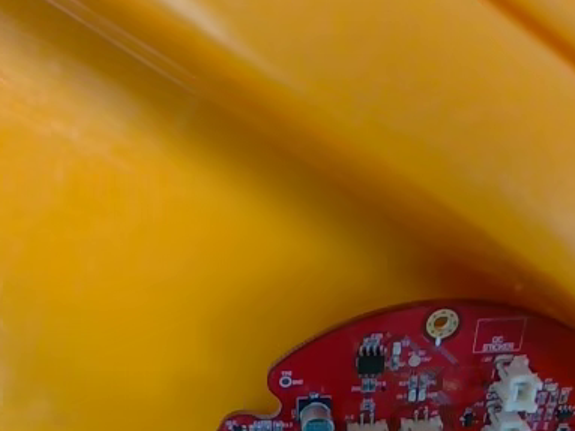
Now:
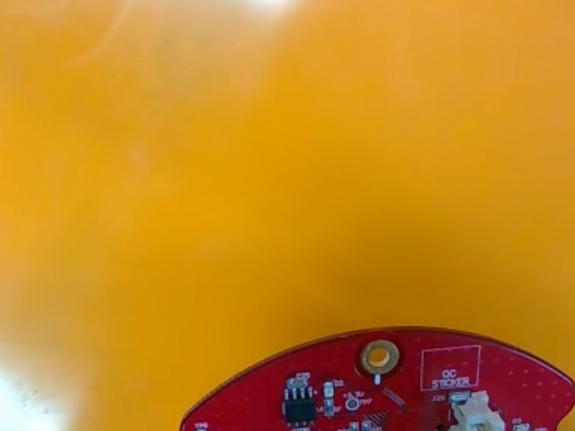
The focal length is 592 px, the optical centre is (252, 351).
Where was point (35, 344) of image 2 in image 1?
out of view
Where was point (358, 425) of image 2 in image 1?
moved
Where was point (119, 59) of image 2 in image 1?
out of view
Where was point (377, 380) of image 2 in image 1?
moved
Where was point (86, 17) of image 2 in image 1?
out of view
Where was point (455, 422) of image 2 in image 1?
moved
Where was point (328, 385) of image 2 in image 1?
moved
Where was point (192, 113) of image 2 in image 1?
out of view
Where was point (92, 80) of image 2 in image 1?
out of view
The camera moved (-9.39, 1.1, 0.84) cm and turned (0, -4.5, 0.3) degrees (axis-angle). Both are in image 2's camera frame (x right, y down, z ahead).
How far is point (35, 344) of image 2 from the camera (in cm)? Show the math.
Match in image 1: out of view, so can't triangulate
Estimated depth ~ 13.2 cm
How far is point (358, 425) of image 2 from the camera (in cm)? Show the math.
Match in image 1: it moved, so can't triangulate
Estimated depth ~ 10.1 cm
